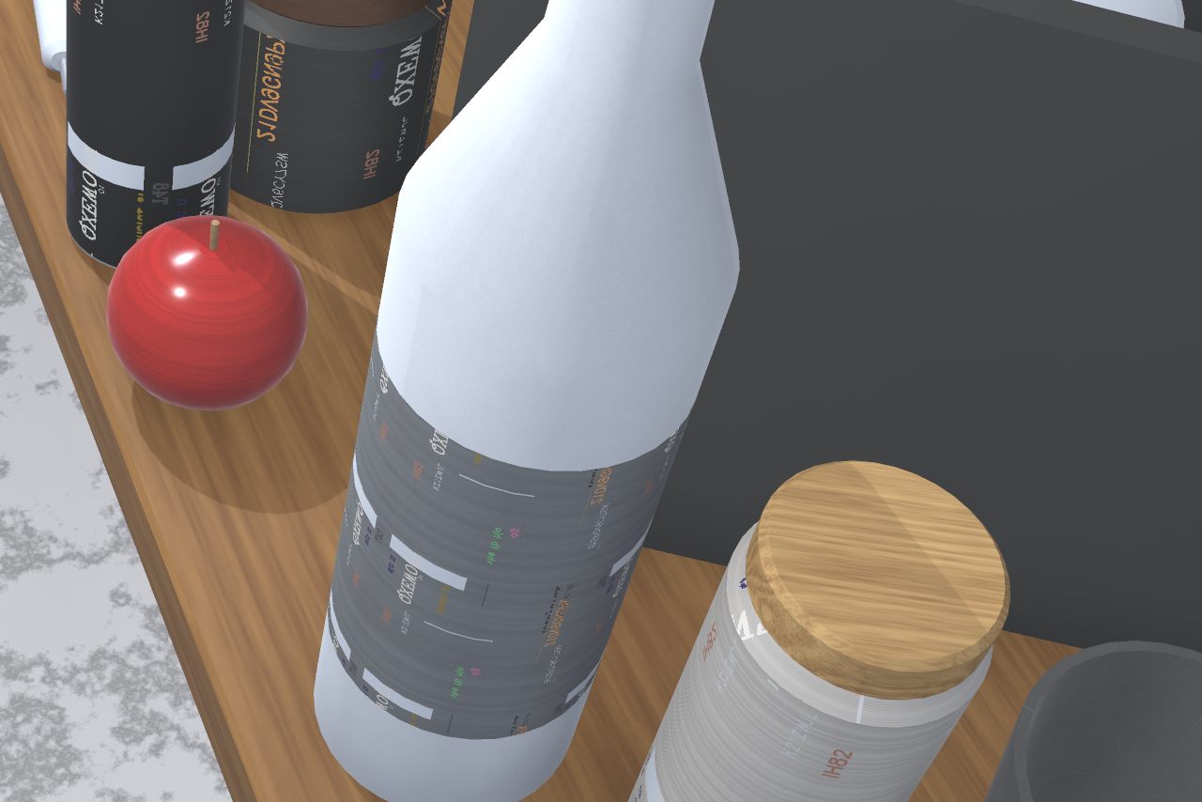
Comparing pixel [1059, 580] and the jar near [834, 645], the more distant object is pixel [1059, 580].
Weighing pixel [454, 393] against pixel [618, 648] for camera distance, the nearer is pixel [454, 393].
The jar near [834, 645] and pixel [454, 393] are 9.8 centimetres apart.
